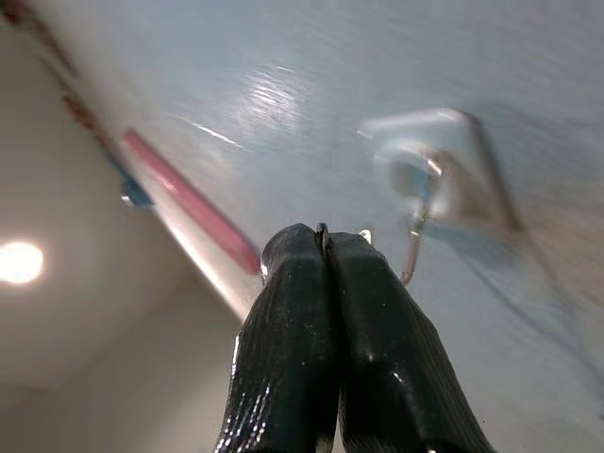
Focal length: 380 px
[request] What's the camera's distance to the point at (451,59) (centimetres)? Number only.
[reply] 9.1
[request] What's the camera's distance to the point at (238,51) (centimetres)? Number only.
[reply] 16.7
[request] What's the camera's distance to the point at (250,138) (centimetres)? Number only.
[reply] 22.0
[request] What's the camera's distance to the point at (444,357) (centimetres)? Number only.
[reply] 6.2
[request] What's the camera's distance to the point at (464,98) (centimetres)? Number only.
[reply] 9.4
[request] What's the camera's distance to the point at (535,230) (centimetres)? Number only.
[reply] 10.4
